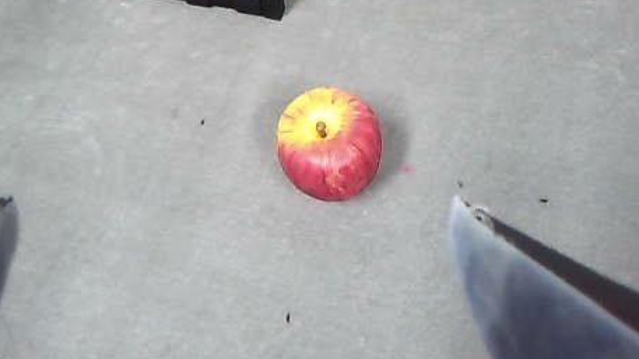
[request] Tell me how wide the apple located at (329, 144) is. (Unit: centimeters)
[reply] 6.8 centimeters
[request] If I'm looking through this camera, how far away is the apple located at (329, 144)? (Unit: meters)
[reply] 0.397 meters
